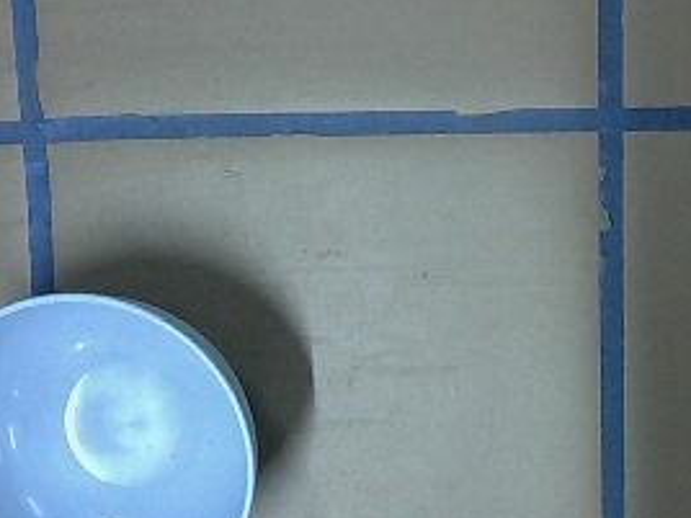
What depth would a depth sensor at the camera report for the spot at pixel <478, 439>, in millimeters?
511 mm
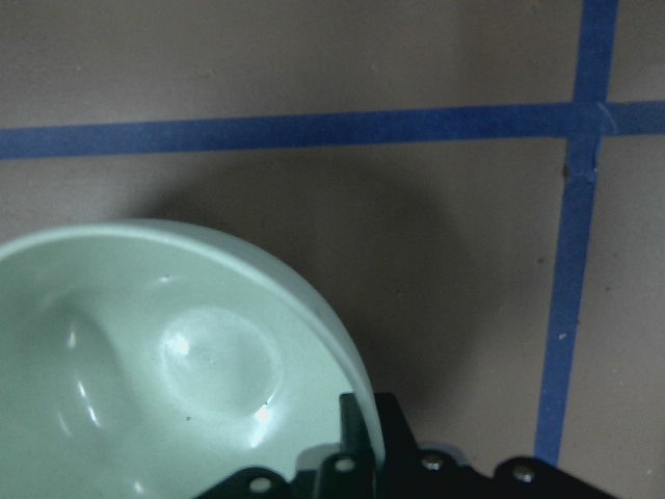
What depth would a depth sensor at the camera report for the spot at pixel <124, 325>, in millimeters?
173 mm
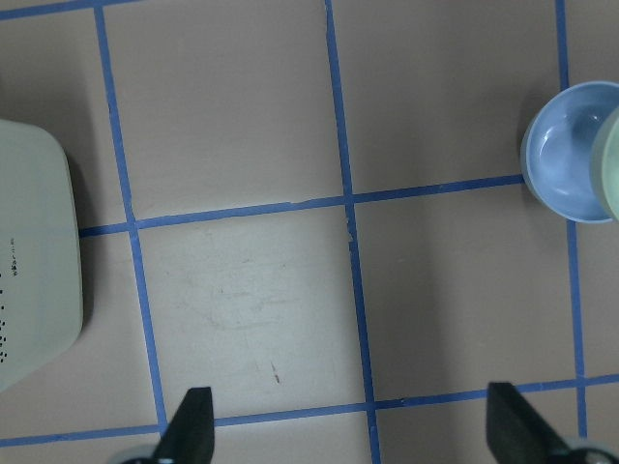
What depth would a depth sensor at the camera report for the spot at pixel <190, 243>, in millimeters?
493 mm
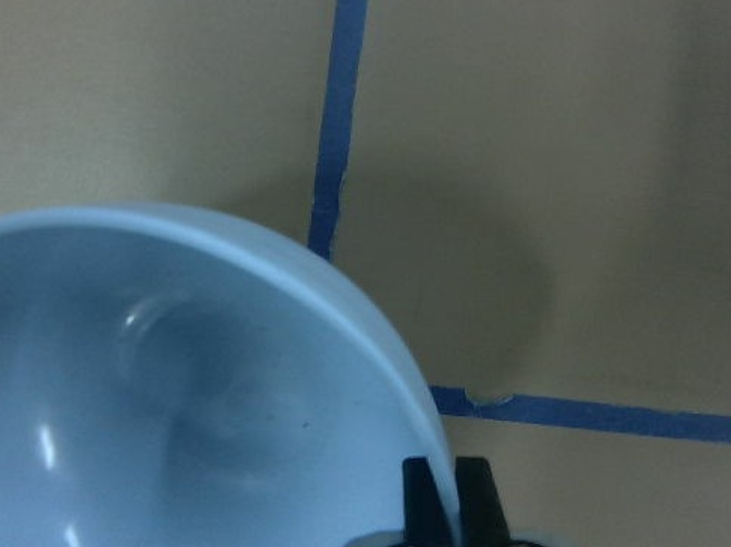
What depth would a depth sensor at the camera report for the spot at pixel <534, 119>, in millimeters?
232 mm
